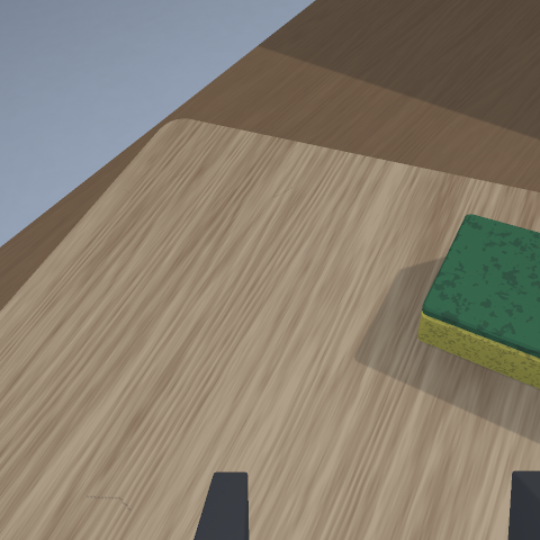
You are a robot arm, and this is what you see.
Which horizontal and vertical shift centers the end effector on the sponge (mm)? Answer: right: 88 millimetres, then up: 14 millimetres
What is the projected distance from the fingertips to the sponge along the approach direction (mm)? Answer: 114 millimetres
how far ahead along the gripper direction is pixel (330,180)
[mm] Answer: 232 millimetres
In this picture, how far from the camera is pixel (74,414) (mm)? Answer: 254 millimetres
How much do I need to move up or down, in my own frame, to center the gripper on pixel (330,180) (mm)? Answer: up: 72 millimetres
